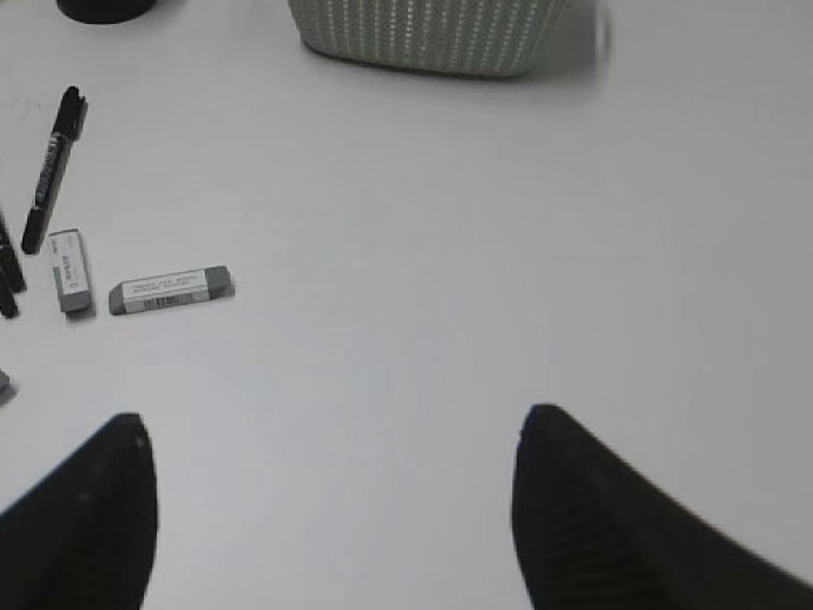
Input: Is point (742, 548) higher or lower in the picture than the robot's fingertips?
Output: lower
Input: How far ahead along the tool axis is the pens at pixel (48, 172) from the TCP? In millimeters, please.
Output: 355 mm
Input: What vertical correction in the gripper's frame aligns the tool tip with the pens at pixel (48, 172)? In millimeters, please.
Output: down 44 mm
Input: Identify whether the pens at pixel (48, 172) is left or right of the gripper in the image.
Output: left
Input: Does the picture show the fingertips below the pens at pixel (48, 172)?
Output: yes
